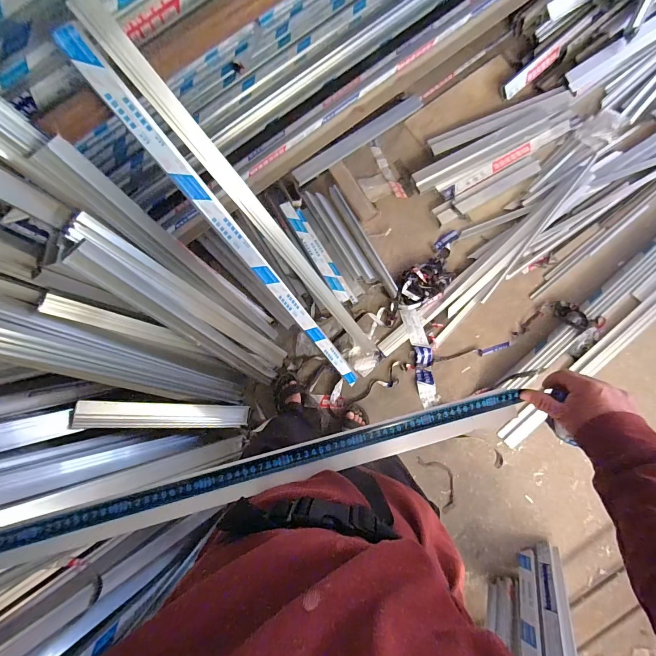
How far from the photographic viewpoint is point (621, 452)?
1.145ft

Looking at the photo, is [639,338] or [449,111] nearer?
[639,338]

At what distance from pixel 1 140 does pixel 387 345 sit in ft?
3.67

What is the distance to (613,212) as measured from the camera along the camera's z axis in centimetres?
122.5

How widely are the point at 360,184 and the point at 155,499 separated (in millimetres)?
1267

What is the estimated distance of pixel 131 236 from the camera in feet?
2.47

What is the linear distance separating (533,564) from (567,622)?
19.5 centimetres

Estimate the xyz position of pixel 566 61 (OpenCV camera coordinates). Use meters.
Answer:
(0.943, -1.054, 1.303)

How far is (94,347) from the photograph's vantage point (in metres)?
0.96

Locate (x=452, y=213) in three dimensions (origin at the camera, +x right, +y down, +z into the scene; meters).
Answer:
(0.482, -0.442, 1.272)

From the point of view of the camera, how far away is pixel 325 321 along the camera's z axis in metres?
1.26

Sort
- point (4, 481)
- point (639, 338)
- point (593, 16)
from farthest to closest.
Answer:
point (593, 16) → point (639, 338) → point (4, 481)

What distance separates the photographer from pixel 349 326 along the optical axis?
119.4cm

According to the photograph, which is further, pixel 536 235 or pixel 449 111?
pixel 449 111

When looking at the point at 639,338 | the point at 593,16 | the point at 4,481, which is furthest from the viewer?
the point at 593,16

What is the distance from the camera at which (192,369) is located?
1180 mm

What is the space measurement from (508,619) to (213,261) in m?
1.57

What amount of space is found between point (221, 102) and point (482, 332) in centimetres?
141.7

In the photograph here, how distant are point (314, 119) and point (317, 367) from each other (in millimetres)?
948

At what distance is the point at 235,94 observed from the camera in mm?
1373

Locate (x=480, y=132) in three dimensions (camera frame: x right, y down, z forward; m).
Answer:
(0.607, -0.779, 1.311)

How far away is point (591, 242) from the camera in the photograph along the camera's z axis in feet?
4.03

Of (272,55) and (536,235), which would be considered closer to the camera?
(536,235)
